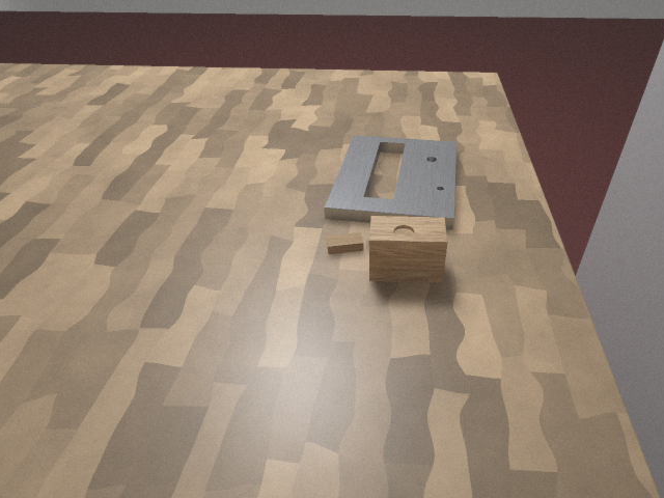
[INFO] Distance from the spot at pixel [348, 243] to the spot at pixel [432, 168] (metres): 0.189
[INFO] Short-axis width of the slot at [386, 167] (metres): 0.038
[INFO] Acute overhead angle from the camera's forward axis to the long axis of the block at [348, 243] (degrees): 88
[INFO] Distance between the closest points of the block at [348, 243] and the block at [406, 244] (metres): 0.012
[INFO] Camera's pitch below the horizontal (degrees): 40
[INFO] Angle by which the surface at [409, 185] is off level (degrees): 0
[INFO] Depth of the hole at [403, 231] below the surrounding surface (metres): 0.004
